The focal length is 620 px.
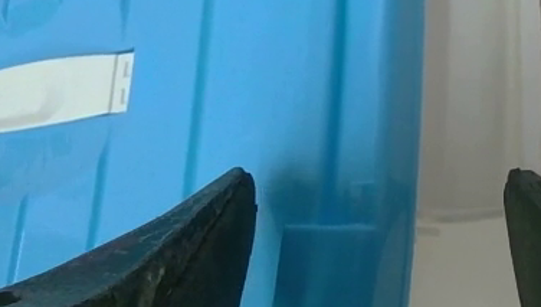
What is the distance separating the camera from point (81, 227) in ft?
0.691

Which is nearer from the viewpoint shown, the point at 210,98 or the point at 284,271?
the point at 284,271

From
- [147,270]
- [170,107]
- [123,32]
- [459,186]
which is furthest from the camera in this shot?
[123,32]

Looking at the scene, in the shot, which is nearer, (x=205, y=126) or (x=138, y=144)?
(x=205, y=126)

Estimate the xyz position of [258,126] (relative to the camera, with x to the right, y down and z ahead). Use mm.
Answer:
(-2, -7, 160)

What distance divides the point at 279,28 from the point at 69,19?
0.106m

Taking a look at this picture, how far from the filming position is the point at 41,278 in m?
0.092

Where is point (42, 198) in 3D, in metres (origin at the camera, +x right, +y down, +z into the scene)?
(-0.074, 0.014, 0.228)

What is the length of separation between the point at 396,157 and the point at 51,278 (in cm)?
7.3

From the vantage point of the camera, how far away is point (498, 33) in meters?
0.163

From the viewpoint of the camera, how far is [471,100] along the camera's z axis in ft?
0.528

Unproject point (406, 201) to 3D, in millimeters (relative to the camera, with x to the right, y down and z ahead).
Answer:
(30, 11, 137)

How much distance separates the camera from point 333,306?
134 millimetres

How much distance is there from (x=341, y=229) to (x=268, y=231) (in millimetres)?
23

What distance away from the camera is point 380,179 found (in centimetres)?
13.3

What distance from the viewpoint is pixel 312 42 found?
0.148 m

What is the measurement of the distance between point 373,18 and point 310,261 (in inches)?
2.19

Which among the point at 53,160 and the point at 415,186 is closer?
the point at 415,186

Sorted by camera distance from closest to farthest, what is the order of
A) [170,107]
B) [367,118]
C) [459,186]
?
[367,118]
[459,186]
[170,107]

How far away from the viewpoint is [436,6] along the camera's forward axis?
0.164 metres

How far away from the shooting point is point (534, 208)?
114mm

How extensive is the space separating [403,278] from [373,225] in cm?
1.5
